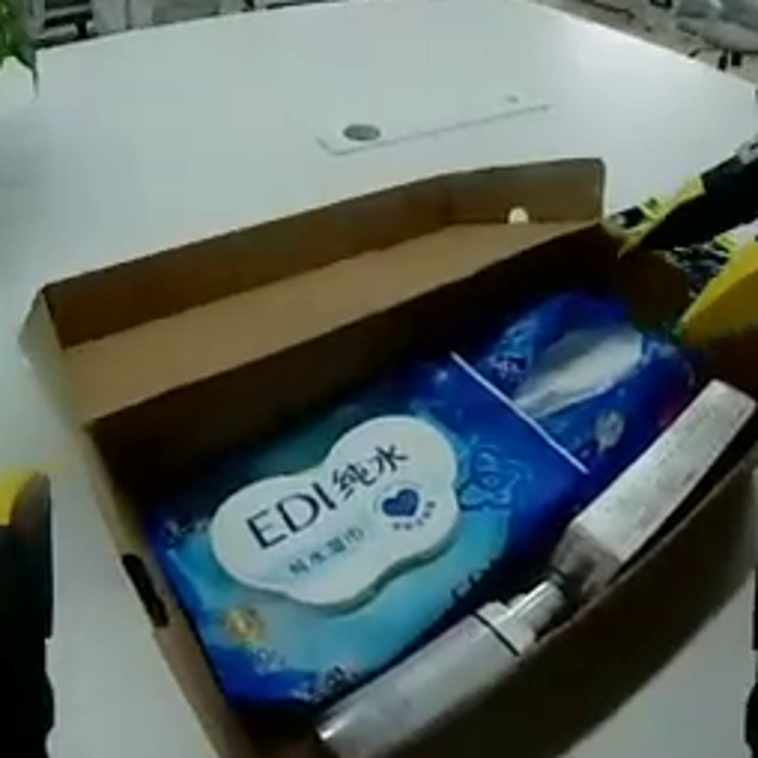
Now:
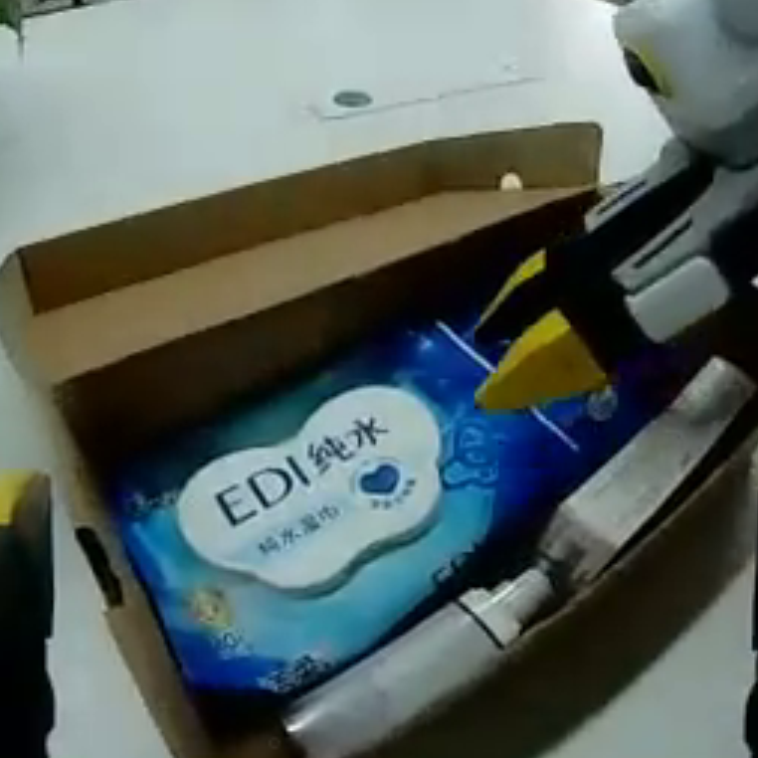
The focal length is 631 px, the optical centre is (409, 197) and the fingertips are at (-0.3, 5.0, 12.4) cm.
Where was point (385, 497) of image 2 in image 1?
[406, 519]
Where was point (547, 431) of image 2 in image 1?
[558, 455]
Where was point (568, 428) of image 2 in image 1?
[577, 452]
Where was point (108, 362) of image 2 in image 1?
[143, 399]
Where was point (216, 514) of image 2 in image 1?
[247, 538]
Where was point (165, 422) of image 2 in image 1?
[197, 453]
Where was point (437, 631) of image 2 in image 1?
[457, 641]
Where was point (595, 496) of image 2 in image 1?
[603, 513]
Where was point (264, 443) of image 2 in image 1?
[290, 470]
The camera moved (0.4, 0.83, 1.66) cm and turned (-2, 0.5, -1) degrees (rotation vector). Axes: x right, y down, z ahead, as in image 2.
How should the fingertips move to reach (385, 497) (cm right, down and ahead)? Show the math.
Same point in image 1: (406, 519)
Lens distortion: too large to triangulate
Depth by eye ≈ 21.4 cm
Right of the camera ≈ -0.9 cm
Down from the camera ≈ 11.0 cm
From the fingertips = (right, down, depth) - fingertips = (-0.9, 11.0, 21.4) - (-0.3, 5.0, 12.4) = (-0.6, 6.0, 9.0) cm
Is that point where the fingertips would close? no
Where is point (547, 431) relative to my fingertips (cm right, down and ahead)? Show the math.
Same point in image 1: (558, 455)
Lens distortion: too large to triangulate
Depth by eye ≈ 24.6 cm
Right of the camera ≈ 5.7 cm
Down from the camera ≈ 9.7 cm
From the fingertips = (right, down, depth) - fingertips = (5.7, 9.7, 24.6) - (-0.3, 5.0, 12.4) = (6.0, 4.7, 12.2) cm
Is that point where the fingertips would close? no
